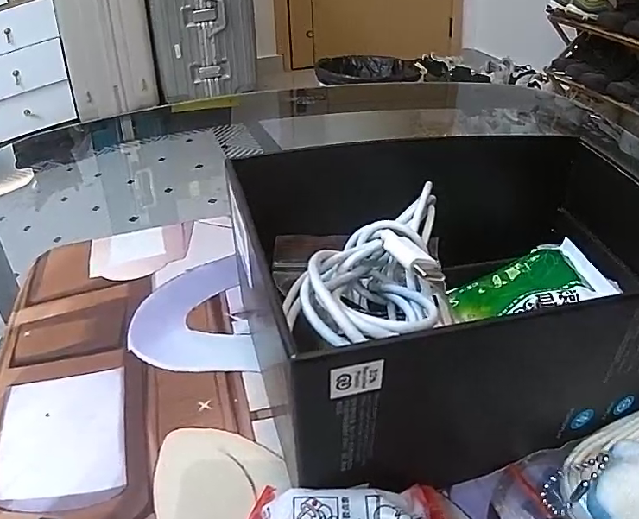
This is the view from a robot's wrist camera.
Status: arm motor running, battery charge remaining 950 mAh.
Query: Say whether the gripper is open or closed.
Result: Can't tell; no gripper is visible.
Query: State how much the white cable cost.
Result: Can't tell from the photo.
Query: Estimate how far from the lens the spot at pixel <261, 41> is. Answer in millimeters.
Result: 2248mm
Query: Looking at this photo, what's the depth of the green packet at <521, 292> in millimeters?
Result: 211mm
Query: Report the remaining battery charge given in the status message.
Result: 950 mAh
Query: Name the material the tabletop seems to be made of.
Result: It looks like glass.
